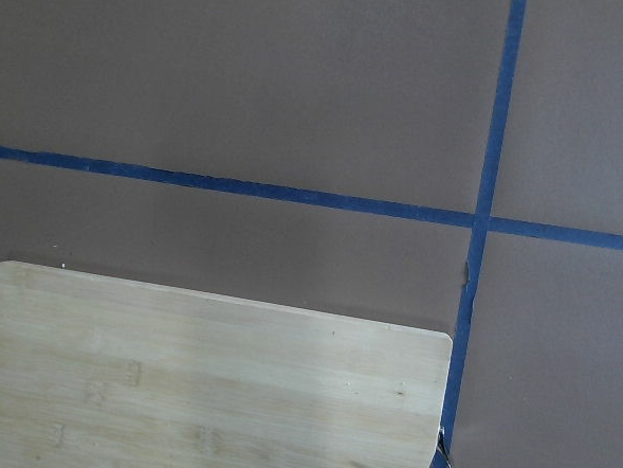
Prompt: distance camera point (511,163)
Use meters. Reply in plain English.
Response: Point (511,163) sits 0.342m from the camera.

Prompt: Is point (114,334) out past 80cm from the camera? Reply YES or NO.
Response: NO

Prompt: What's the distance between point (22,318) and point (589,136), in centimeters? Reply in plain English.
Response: The vector from point (22,318) to point (589,136) has a length of 42.5cm.

